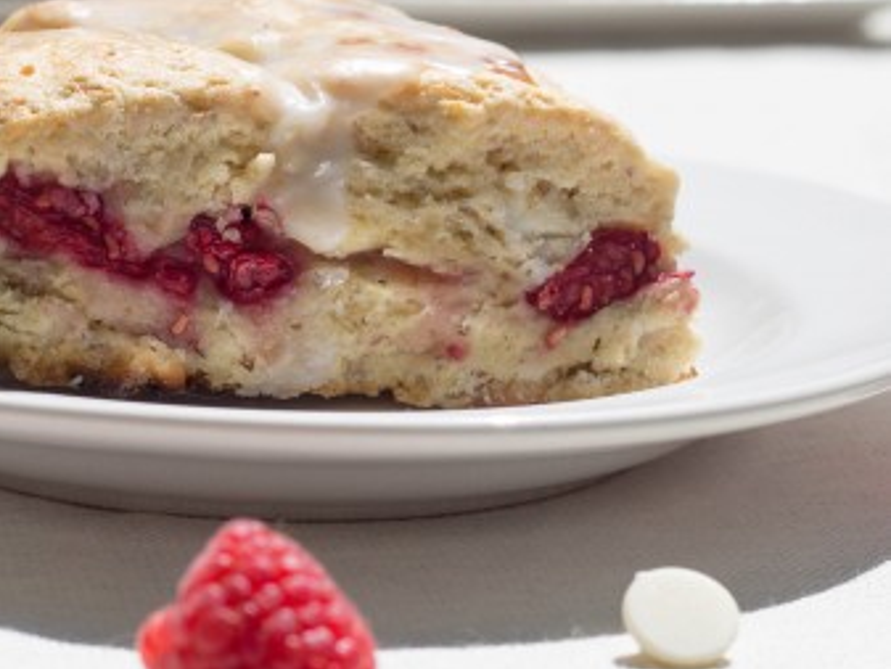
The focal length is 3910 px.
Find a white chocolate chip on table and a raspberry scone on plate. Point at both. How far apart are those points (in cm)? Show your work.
White chocolate chip on table: at (680, 617), depth: about 34.6 cm
Raspberry scone on plate: at (241, 210), depth: about 39.3 cm
Gap across the image: about 5.3 cm
Depth gap = 39.3 - 34.6 = 4.7 cm
Distance = sqrt(gap across the image^2 + depth gap^2) = sqrt(5.3^2 + 4.7^2) = 7.1 cm
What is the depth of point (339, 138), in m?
0.392
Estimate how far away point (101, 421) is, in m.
0.351
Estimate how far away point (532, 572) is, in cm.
36.6
